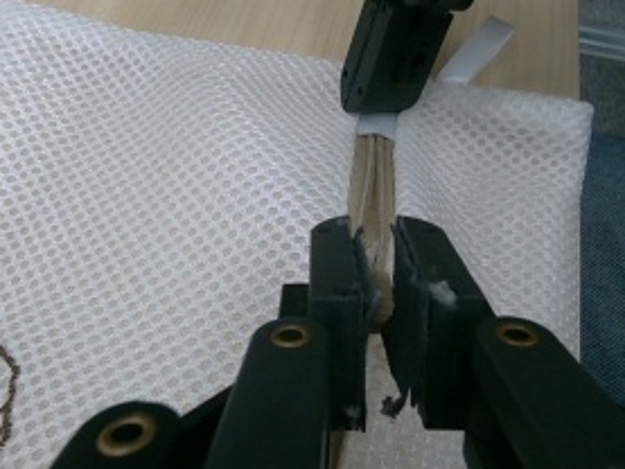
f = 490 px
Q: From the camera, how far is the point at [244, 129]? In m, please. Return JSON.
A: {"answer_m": 0.168}
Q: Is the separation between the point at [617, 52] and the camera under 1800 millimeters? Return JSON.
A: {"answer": true}
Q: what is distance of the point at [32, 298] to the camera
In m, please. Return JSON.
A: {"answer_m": 0.146}
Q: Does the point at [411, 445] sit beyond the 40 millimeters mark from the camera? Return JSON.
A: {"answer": true}
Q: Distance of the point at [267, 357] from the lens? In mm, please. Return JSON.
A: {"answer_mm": 67}
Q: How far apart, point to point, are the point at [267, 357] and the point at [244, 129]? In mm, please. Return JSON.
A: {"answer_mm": 115}
